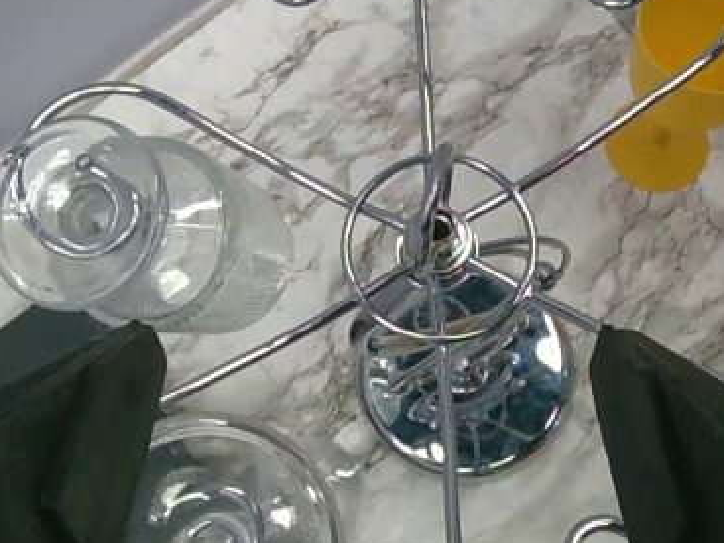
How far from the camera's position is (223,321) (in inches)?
11.29

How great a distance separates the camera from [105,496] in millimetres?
129

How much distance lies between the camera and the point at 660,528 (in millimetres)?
115

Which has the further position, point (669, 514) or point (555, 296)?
point (555, 296)

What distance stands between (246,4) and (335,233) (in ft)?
0.703

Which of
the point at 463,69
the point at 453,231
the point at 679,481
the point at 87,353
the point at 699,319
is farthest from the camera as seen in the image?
the point at 463,69

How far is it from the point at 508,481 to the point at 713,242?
0.717 feet

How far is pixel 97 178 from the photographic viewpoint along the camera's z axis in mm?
229

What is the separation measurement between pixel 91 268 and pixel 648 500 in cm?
17.0

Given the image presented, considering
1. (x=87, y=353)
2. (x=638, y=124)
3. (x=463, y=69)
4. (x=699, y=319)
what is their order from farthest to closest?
(x=463, y=69), (x=638, y=124), (x=699, y=319), (x=87, y=353)

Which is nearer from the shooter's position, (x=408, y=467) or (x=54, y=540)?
(x=54, y=540)

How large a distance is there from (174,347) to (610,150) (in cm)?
34.8

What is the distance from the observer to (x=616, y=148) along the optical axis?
550 mm

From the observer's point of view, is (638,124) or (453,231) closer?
(453,231)

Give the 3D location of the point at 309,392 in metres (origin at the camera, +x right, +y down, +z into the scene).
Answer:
(-0.036, 0.084, 0.544)

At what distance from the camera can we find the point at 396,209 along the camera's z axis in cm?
56.8

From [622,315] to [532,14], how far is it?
9.70 inches

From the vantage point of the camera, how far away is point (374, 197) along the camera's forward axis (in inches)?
22.54

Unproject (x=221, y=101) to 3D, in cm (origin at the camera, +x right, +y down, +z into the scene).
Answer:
(-11.0, -13.5, 61.3)

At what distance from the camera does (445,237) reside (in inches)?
8.29

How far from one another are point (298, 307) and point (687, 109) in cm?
29.3

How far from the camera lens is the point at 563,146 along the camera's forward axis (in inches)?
22.08

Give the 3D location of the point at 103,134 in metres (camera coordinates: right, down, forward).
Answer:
(-0.075, -0.040, 0.228)
